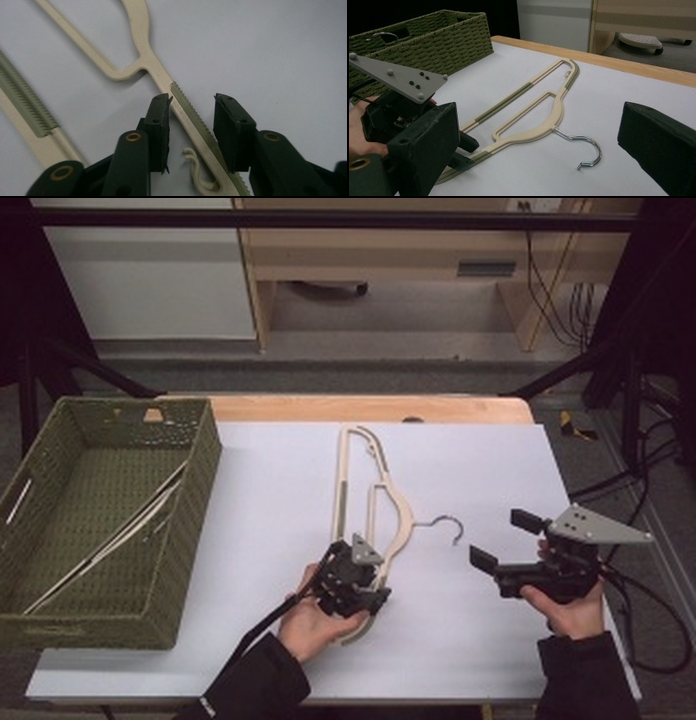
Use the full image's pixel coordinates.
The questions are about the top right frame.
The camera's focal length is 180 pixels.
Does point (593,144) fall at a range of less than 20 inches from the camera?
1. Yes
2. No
1
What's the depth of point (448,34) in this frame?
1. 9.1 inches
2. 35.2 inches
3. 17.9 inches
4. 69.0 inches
3
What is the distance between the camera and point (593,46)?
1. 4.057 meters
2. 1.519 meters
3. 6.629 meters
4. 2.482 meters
2
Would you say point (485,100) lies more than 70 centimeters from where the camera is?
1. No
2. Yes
1
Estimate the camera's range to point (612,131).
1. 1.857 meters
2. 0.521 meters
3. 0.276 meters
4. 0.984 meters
3
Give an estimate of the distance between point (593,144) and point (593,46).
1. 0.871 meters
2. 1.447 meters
2
